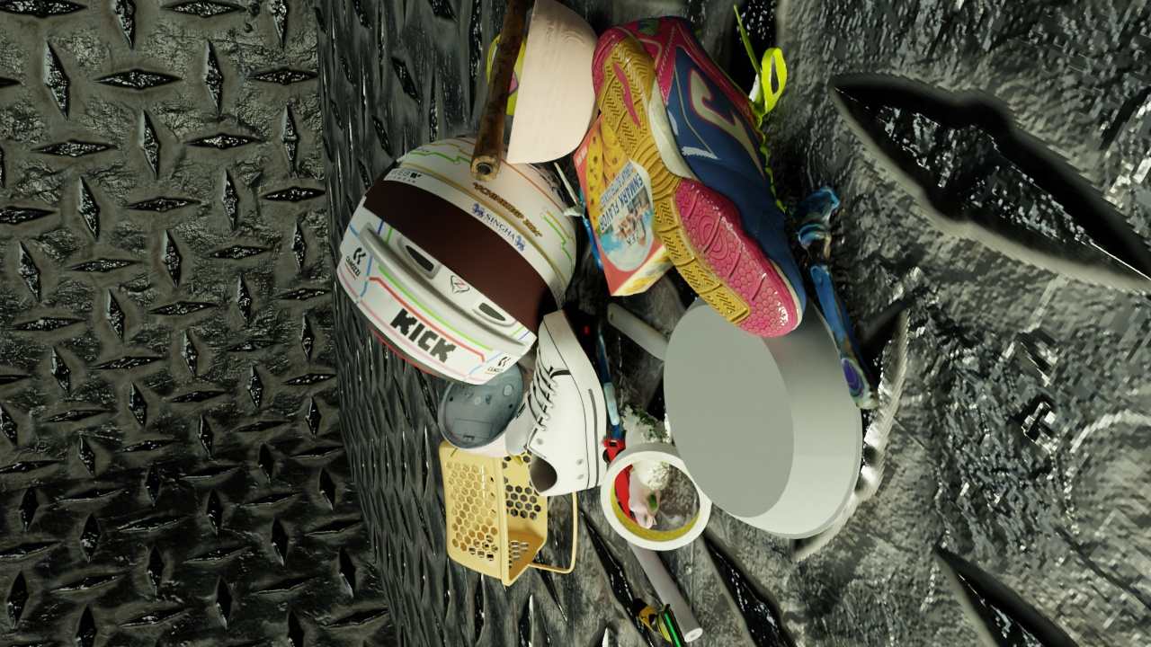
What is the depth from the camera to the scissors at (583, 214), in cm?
77.3
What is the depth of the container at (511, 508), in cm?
103.6
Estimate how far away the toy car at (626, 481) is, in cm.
81.4
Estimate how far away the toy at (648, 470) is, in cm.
75.5
